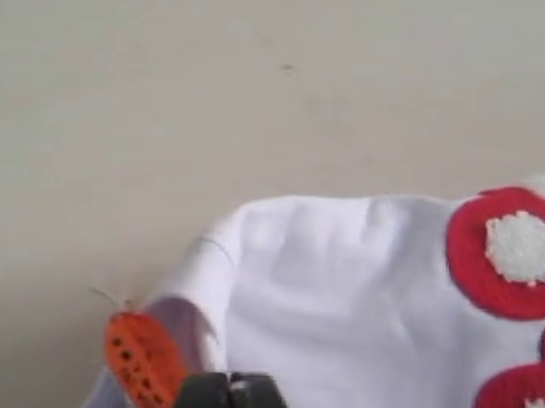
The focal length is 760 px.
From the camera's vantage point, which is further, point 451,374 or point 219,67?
point 219,67

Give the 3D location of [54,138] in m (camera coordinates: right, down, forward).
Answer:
(-0.082, -0.025, 0.283)

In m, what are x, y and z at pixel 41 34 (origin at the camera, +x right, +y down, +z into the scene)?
(-0.090, -0.066, 0.294)

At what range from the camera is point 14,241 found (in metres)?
0.27

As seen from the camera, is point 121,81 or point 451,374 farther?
point 121,81

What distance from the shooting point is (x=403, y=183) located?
0.28 meters

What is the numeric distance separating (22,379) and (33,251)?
4.6cm

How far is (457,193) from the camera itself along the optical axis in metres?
0.27

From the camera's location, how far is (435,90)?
0.931ft

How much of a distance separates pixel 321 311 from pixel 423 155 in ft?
0.26

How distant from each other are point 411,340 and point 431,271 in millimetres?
21

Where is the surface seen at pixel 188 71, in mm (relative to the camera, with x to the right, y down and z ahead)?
(-32, -50, 289)

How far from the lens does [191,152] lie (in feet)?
0.92

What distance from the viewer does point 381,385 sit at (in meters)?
0.23

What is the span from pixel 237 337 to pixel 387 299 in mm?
46

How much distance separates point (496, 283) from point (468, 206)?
25 millimetres

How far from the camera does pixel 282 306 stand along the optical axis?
228 millimetres

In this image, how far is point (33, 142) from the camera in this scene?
11.12 inches

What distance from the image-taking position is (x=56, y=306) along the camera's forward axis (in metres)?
0.27

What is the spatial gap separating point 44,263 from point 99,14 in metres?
0.10

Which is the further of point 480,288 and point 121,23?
point 121,23
